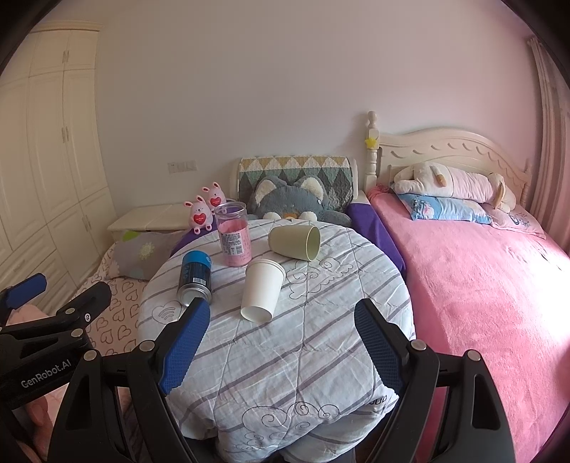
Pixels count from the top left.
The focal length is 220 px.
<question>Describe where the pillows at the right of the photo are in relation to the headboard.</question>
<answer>The pillows are on the bed in front of the headboard.</answer>
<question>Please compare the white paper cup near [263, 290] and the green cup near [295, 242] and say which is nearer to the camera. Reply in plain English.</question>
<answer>The white paper cup is closest.</answer>
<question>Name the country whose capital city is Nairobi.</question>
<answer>Kenya</answer>
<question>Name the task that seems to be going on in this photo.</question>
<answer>Picking up or arranging cups</answer>
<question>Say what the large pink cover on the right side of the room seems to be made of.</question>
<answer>Soft fabric</answer>
